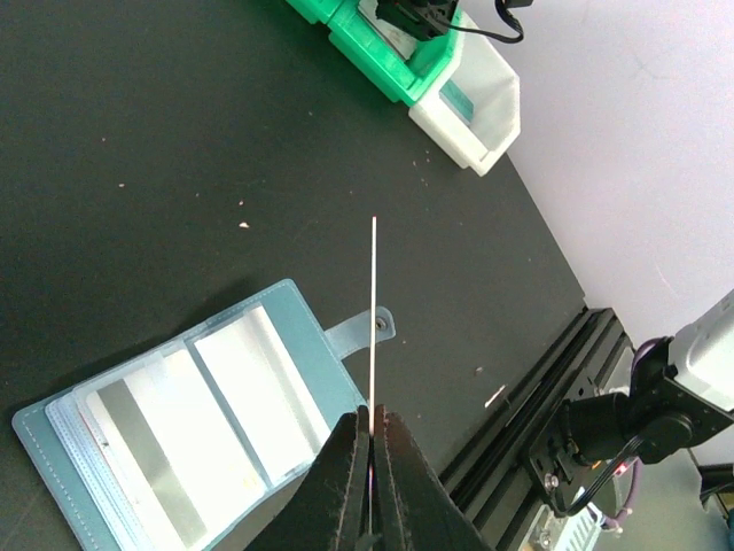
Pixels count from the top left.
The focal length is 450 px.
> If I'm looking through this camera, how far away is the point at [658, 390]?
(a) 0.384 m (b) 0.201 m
(a) 0.384 m
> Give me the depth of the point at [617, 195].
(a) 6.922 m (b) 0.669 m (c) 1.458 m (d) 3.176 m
(b) 0.669 m
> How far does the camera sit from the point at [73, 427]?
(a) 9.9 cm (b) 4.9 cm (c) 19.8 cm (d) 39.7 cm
(c) 19.8 cm
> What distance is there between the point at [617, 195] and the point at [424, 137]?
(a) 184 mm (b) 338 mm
(b) 338 mm
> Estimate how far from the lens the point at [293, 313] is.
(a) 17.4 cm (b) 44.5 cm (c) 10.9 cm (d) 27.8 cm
(d) 27.8 cm
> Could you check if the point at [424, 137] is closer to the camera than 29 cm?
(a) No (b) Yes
(a) No
